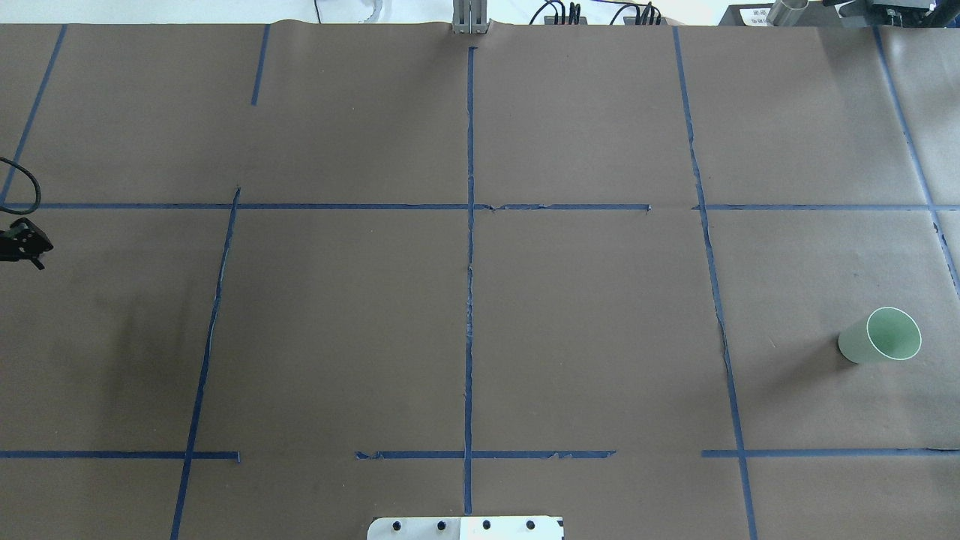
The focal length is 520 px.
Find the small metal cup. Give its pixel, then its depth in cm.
(783, 13), 107.4 cm
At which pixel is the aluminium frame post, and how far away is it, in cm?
(469, 16), 99.0 cm
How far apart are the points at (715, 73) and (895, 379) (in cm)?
61.3
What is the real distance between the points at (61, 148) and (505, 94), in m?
0.81
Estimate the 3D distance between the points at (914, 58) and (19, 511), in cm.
169.7
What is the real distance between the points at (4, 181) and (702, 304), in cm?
120.1
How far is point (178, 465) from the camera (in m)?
0.74
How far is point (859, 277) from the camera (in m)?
0.86
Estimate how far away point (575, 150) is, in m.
0.94
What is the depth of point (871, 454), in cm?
76.3
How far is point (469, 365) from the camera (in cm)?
80.1
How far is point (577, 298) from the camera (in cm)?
84.2
